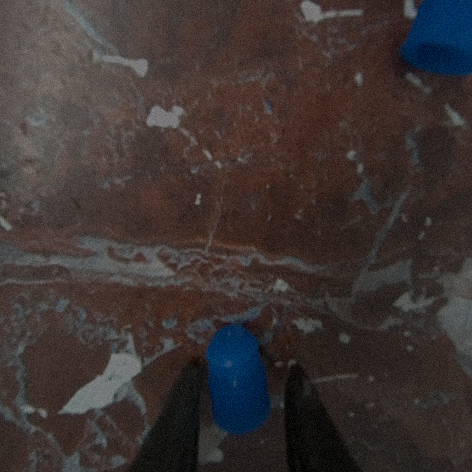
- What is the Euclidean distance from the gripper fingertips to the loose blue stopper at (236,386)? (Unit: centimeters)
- Approximately 0.9 centimetres.
